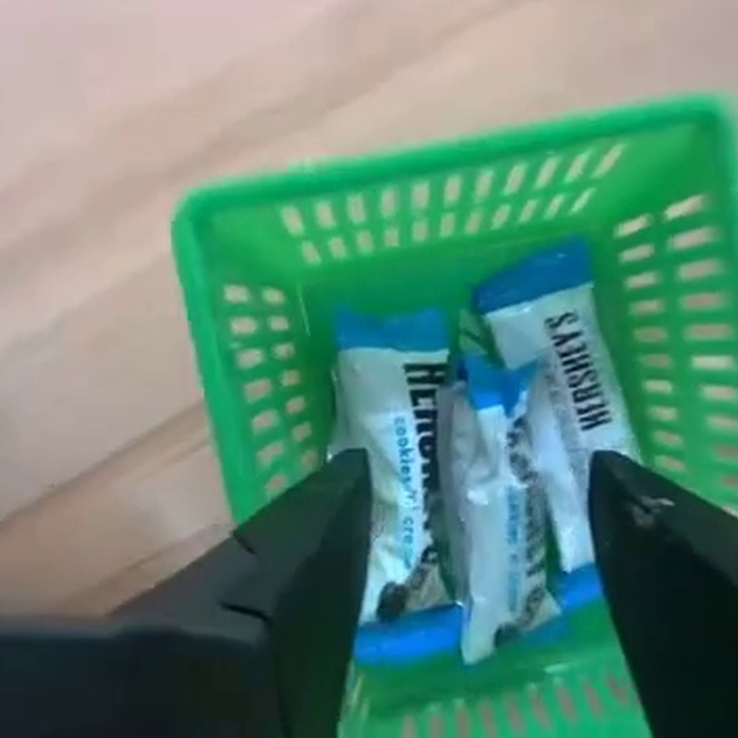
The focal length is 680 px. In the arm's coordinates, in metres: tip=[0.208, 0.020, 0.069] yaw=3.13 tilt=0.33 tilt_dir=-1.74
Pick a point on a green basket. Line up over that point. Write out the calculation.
Green basket: at (714, 363)
Where the gripper would land: (454, 440)
Gap right in the picture ≈ 0.060 m
Gap up in the picture ≈ 0.019 m
Picture right, in the arm's axes = (cos(yaw), sin(yaw)) = (cos(3.13), sin(3.13)) = (-1.000, 0.012)
Picture up, in the arm's axes = (-sin(yaw), cos(yaw)) = (-0.012, -1.000)
Move = gap right · picture right + gap up · picture up = 0.060 · (-1.000, 0.012) + 0.019 · (-0.012, -1.000) = (-0.060, -0.018) m
Target = tip + move = (0.208, 0.020) + (-0.060, -0.018) = (0.148, 0.002) m
Distance to move = √((-0.060)² + (-0.018)²) = 0.063 m
Already lined up (within 0.02 m)? 0.063 ≥ 0.02, so no
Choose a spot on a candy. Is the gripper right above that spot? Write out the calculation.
Candy: at (472, 478)
Where the gripper would land: (454, 440)
Gap right in the picture ≈ 0.004 m
Gap up in the picture ≈ -0.009 m
Picture right, in the arm's axes = (cos(yaw), sin(yaw)) = (cos(3.13), sin(3.13)) = (-1.000, 0.012)
Picture up, in the arm's axes = (-sin(yaw), cos(yaw)) = (-0.012, -1.000)
Move = gap right · picture right + gap up · picture up = 0.004 · (-1.000, 0.012) + (-0.009) · (-0.012, -1.000) = (-0.004, 0.009) m
Target = tip + move = (0.208, 0.020) + (-0.004, 0.009) = (0.204, 0.029) m
Distance to move = √((-0.004)² + 0.009²) = 0.010 m
Lined up (within 0.02 m)? 0.010 < 0.02, so yes
